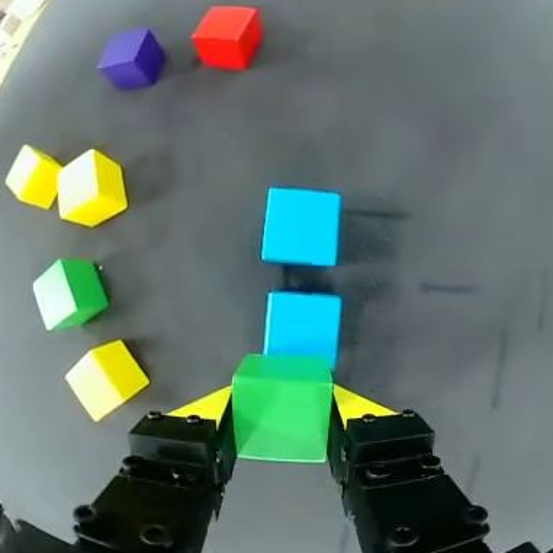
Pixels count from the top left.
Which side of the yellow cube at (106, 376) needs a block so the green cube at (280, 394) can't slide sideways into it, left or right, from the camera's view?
Right
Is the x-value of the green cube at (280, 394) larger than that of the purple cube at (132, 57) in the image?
Yes
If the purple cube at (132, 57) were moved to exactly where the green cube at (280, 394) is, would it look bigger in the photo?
Yes
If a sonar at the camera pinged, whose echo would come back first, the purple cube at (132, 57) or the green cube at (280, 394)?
The green cube
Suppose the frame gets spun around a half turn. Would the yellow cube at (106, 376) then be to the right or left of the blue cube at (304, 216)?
Right
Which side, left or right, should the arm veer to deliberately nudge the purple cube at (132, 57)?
Left
